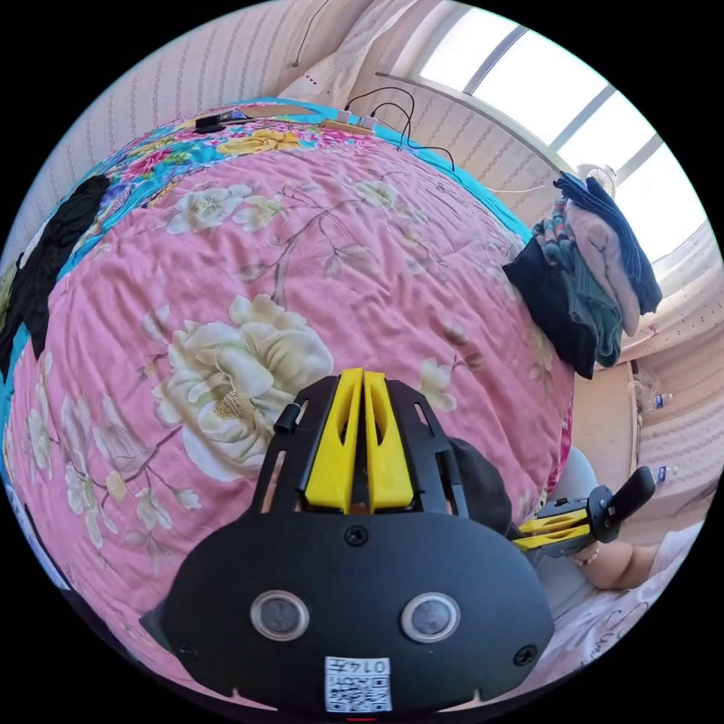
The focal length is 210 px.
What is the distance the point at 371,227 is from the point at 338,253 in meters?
0.079

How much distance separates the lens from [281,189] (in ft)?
0.749

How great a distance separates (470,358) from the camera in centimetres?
23.4

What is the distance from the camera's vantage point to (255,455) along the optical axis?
6.03 inches

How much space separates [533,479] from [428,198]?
54.6 centimetres

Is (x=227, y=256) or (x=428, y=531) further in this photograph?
(x=227, y=256)

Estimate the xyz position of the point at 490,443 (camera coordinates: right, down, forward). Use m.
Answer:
(0.144, 0.084, 0.211)

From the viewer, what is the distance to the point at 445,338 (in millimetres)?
234

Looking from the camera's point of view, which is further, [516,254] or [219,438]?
[516,254]

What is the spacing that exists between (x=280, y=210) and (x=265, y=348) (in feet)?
0.617

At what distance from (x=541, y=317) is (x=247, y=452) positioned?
1.626 feet

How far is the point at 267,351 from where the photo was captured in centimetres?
17.6

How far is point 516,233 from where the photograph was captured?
47.5 centimetres

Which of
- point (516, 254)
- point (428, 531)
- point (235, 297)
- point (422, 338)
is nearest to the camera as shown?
point (428, 531)

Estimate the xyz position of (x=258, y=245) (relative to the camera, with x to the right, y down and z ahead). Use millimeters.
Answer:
(-118, -137, 194)

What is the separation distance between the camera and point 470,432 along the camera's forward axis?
0.206 meters

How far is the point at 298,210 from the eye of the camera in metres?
0.223

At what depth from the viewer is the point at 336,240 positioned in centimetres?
22.9

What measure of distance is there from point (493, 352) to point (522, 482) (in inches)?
7.20

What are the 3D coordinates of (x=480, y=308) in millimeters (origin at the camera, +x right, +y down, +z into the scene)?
(168, -90, 276)

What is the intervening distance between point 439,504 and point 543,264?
1.511 ft

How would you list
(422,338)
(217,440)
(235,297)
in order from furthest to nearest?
(422,338) → (235,297) → (217,440)

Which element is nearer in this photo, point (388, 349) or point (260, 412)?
point (260, 412)
